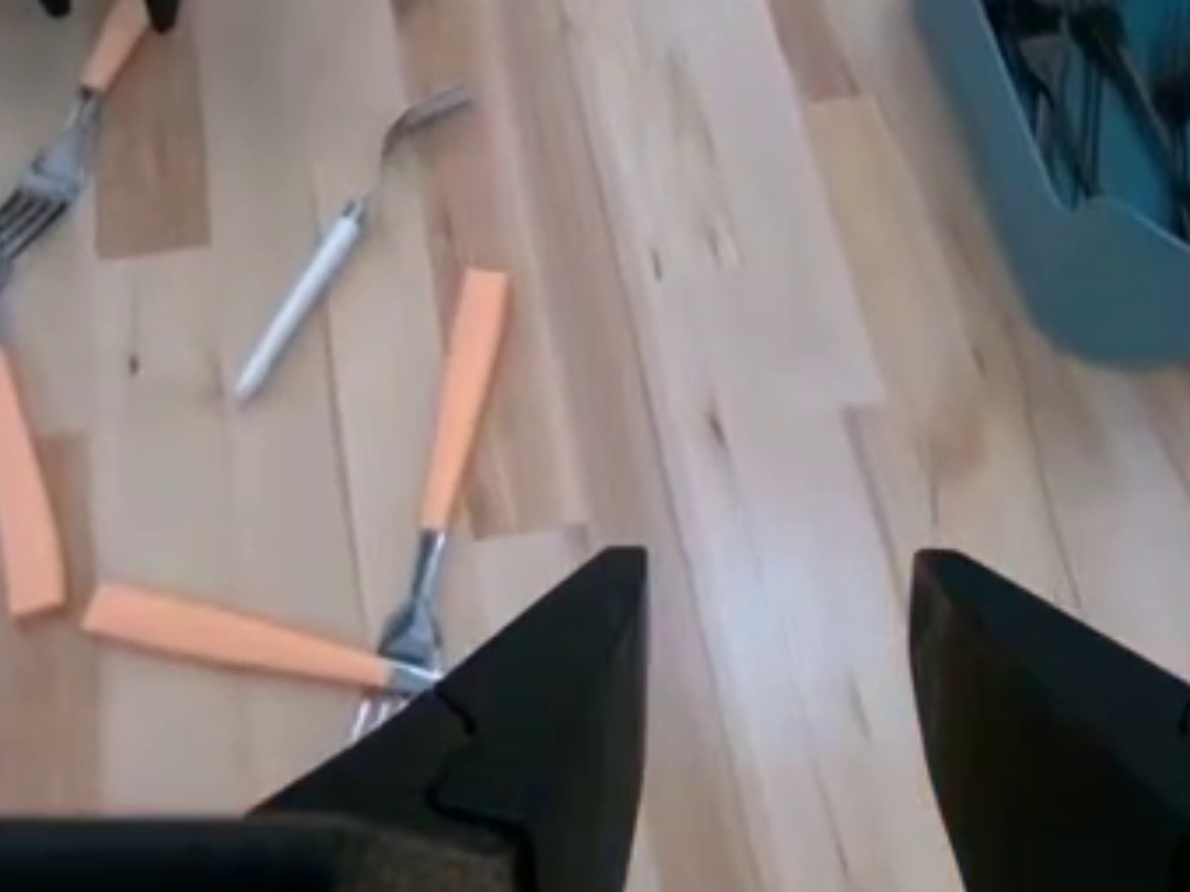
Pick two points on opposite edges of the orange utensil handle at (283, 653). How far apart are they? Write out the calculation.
Real size ≈ 11.1 cm
Edges: (91, 605), (390, 680)
Apparent size = sqrt((390 - 91)^2 + (680 - 605)^2) = 308 px
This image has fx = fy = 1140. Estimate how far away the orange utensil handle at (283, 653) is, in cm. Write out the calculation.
Depth = focal length * real size / apparent size = 1140 * 11.1 / 308 = 41.1 cm
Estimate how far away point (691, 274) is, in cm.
48.7
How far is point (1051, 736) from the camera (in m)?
0.07
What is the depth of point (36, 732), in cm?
39.7
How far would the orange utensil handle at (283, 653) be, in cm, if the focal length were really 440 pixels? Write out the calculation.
Depth = focal length * real size / apparent size = 440 * 11.1 / 308 = 15.9 cm
